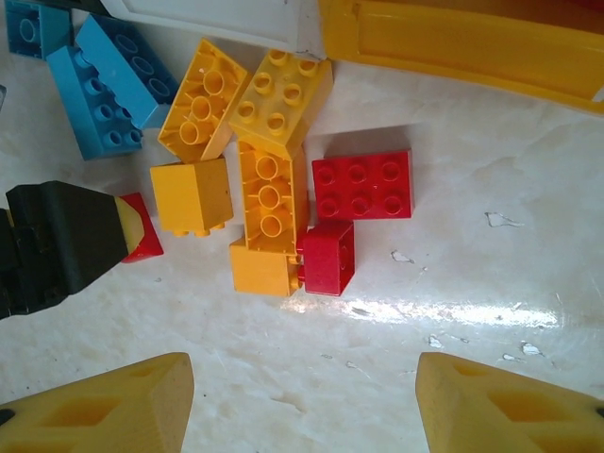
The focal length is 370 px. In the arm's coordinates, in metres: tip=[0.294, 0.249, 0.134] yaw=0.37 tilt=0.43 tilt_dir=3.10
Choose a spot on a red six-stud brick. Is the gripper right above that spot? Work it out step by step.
Red six-stud brick: pixel (363, 184)
Spot straight below the gripper: (391, 236)
Offset right in the picture ≈ -0.011 m
Offset up in the picture ≈ 0.031 m
Picture right, in the arm's axes = (cos(yaw), sin(yaw)) = (cos(0.37), sin(0.37)) = (0.932, 0.362)
Picture up, in the arm's axes = (-sin(yaw), cos(yaw)) = (-0.362, 0.932)
Move = offset right × picture right + offset up × picture up = -0.011 × (0.932, 0.362) + 0.031 × (-0.362, 0.932) = (-0.021, 0.025) m
Goal = tip + move = (0.294, 0.249) + (-0.021, 0.025) = (0.273, 0.274) m
Length of the move = √((-0.021)² + 0.025²) = 0.033 m
Lined up (within 0.02 m)? 0.033 ≥ 0.02, so no
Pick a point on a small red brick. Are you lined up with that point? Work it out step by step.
Small red brick: pixel (327, 258)
Spot straight below the gripper: (391, 236)
Offset right in the picture ≈ -0.026 m
Offset up in the picture ≈ -0.005 m
Picture right, in the arm's axes = (cos(yaw), sin(yaw)) = (cos(0.37), sin(0.37)) = (0.932, 0.362)
Picture up, in the arm's axes = (-sin(yaw), cos(yaw)) = (-0.362, 0.932)
Move = offset right × picture right + offset up × picture up = -0.026 × (0.932, 0.362) + (-0.005) × (-0.362, 0.932) = (-0.022, -0.014) m
Goal = tip + move = (0.294, 0.249) + (-0.022, -0.014) = (0.272, 0.235) m
Length of the move = √((-0.022)² + (-0.014)²) = 0.026 m
Lined up (within 0.02 m)? 0.026 ≥ 0.02, so no
